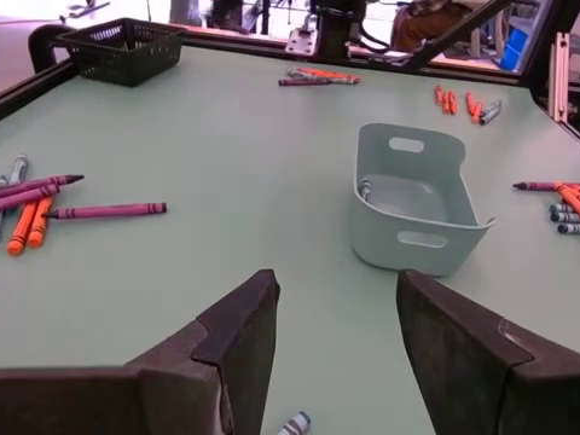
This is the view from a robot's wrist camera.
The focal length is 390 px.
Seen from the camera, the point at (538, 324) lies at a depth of 27.2 centimeters.
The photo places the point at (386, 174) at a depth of 39.9 centimeters.
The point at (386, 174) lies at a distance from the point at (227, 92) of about 28.1 centimeters.
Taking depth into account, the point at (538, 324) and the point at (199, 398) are 29.6 centimeters apart.
